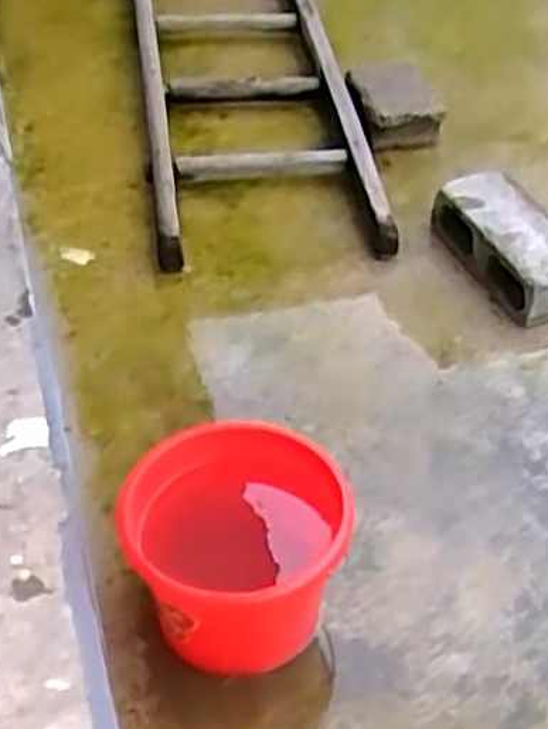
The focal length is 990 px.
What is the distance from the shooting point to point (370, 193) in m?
1.98

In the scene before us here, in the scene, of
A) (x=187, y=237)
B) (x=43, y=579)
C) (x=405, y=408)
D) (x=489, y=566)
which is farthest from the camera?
(x=187, y=237)

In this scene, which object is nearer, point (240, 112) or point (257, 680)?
point (257, 680)

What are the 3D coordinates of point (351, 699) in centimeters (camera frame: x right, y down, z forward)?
(11.3, 49.5, 141.5)

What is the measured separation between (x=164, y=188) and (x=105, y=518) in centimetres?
72.9

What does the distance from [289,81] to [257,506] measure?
1.15m

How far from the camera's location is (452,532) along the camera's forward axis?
1.60m

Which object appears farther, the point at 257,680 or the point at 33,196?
the point at 33,196

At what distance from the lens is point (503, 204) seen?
6.494 ft

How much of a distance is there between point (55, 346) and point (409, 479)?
2.303ft

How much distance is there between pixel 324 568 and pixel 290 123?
3.960ft

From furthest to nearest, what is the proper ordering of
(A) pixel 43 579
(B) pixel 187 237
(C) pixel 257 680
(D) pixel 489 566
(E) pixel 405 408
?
(B) pixel 187 237 > (E) pixel 405 408 > (D) pixel 489 566 > (C) pixel 257 680 > (A) pixel 43 579

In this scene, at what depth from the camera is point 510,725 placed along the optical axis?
1.36 metres

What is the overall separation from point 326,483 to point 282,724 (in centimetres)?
35.1

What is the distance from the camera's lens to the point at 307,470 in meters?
1.40

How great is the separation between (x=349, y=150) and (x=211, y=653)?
1.17 meters

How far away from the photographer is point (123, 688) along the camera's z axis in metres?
1.38

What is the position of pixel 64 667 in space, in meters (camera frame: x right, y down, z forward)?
(-0.256, 0.369, 1.202)

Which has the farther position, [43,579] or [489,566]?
[489,566]

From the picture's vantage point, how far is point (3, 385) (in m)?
1.52

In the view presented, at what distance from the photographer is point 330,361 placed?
1861 mm

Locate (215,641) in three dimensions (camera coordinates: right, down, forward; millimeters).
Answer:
(-81, 380, 1339)

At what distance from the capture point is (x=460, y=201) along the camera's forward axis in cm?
198.9
